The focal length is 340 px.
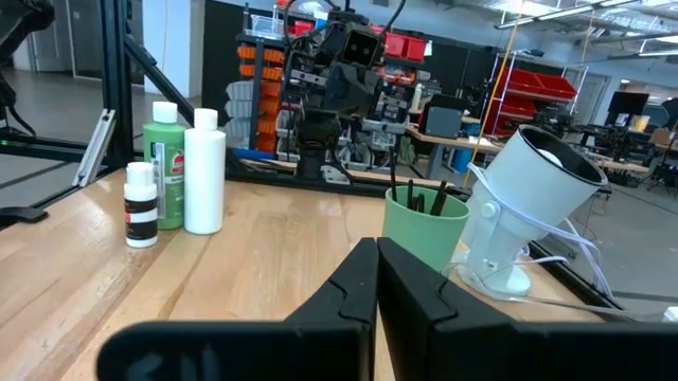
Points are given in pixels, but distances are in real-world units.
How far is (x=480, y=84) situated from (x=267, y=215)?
4.82 m

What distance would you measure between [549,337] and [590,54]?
238.32 inches

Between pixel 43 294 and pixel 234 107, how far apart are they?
2424 millimetres

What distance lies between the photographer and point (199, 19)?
12.218 feet

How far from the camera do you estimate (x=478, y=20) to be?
4689mm

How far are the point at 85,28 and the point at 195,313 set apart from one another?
19.217ft

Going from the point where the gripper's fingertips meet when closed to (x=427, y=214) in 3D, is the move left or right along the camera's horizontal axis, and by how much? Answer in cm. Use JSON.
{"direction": "right", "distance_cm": 7.4}

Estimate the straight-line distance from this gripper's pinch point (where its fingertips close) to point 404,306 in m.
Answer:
0.04

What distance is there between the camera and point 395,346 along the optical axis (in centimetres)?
8.1

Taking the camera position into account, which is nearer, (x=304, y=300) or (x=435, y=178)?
(x=304, y=300)

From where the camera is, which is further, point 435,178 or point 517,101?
point 517,101

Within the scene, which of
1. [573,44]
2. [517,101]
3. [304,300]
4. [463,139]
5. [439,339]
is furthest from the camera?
[573,44]

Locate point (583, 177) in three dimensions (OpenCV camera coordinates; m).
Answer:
(0.273, -0.017, 0.385)

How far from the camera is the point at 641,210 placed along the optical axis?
4.15m

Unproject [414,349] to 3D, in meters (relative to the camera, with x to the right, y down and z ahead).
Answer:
(0.015, 0.031, 0.067)

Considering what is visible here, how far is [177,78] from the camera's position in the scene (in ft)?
12.26

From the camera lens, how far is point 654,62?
4.61m

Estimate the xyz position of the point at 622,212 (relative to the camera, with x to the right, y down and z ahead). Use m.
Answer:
(3.241, 0.229, 3.935)

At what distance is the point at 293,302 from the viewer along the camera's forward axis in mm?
359

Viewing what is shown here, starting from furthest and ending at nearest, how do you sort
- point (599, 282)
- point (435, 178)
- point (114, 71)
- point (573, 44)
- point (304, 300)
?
point (573, 44) > point (435, 178) > point (114, 71) > point (599, 282) > point (304, 300)

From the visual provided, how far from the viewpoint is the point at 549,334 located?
0.04 metres

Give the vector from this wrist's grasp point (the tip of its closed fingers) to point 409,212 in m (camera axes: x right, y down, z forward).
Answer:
(0.053, 0.000, 0.211)

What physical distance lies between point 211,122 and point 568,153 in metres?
0.43

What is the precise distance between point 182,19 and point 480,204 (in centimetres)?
415.2

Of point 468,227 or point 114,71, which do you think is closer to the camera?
point 468,227

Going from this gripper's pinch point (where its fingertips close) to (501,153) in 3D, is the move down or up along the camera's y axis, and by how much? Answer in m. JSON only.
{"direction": "up", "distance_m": 0.064}

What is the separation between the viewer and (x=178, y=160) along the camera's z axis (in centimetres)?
42.6
